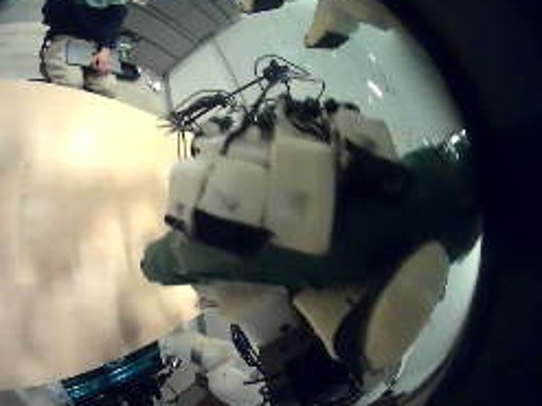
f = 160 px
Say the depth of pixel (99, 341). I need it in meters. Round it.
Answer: 0.13
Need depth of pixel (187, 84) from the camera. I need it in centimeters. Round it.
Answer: 145
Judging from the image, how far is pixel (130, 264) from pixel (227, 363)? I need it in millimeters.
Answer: 364
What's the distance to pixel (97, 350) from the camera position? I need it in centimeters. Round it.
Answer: 12
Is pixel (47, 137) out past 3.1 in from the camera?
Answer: Yep.
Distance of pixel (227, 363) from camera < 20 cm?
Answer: Nope.
